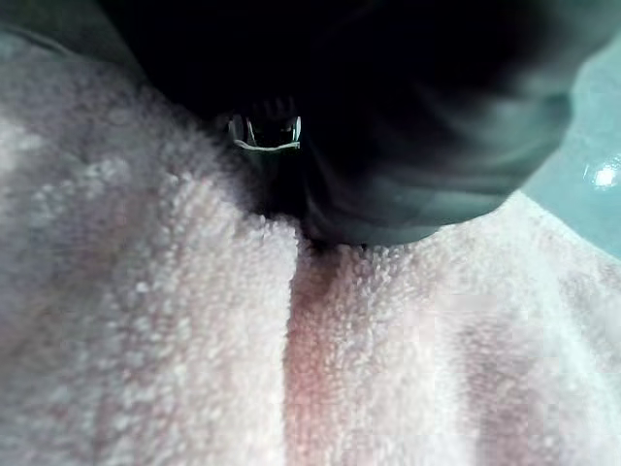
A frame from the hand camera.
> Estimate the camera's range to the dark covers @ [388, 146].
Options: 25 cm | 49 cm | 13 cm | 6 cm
6 cm
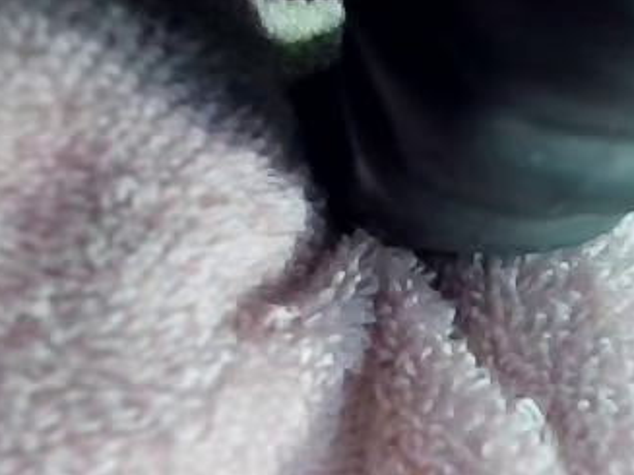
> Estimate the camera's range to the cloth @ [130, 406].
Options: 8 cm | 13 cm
8 cm
